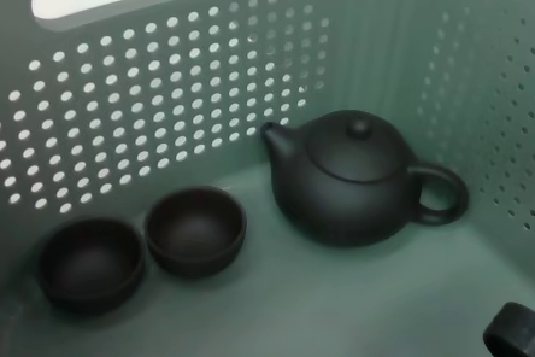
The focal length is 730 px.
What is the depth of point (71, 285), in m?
0.336
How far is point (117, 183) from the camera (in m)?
0.360
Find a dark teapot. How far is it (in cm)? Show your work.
Position in the image: (352, 193)
Endpoints: (272, 191), (435, 164)
Span in the image = sqrt((435 - 272)^2 + (191 - 164)^2) = 165 px
True span: about 8.8 cm
Depth = focal length * true span / span in the image = 730 * 8.8 / 165 = 38.9 cm
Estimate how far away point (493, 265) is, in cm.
39.2
